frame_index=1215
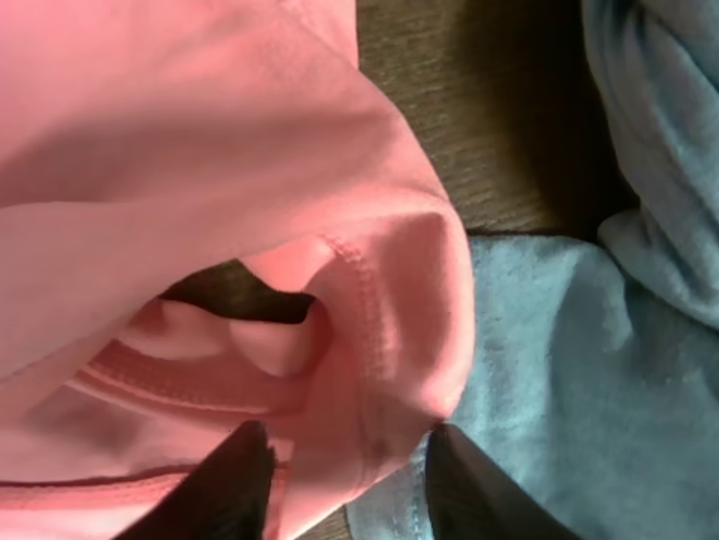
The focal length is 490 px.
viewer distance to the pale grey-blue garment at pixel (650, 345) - 117mm
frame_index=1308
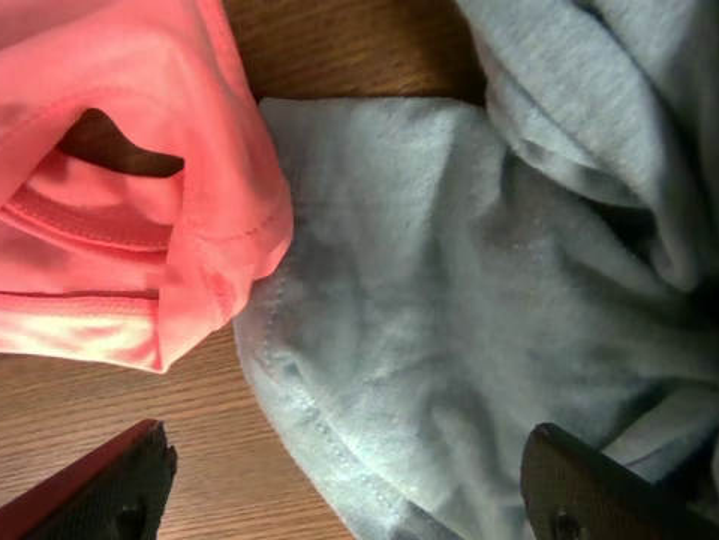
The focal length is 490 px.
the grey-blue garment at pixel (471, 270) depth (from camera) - 119mm
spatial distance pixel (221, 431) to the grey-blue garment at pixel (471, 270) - 88mm
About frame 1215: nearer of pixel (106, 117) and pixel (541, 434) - pixel (106, 117)
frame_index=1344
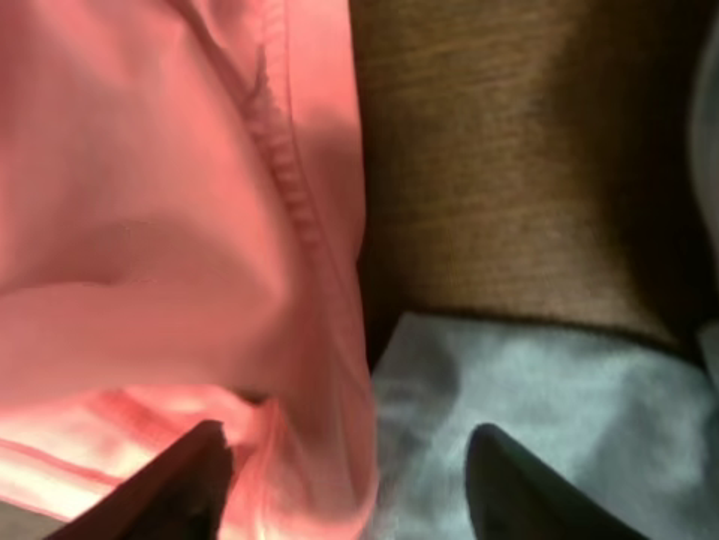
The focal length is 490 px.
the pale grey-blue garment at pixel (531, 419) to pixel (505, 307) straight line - 25mm
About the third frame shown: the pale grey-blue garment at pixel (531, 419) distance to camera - 108mm
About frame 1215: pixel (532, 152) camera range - 122mm
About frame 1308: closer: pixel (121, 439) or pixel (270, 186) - pixel (121, 439)
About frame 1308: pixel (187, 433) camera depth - 146mm
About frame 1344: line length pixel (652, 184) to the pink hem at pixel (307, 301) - 75mm
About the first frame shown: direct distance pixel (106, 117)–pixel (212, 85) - 22mm
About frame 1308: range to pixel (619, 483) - 69mm
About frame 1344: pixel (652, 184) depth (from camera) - 99mm
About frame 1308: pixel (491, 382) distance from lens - 124mm
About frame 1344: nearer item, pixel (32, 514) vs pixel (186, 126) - pixel (186, 126)
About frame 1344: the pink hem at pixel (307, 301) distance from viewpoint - 108mm
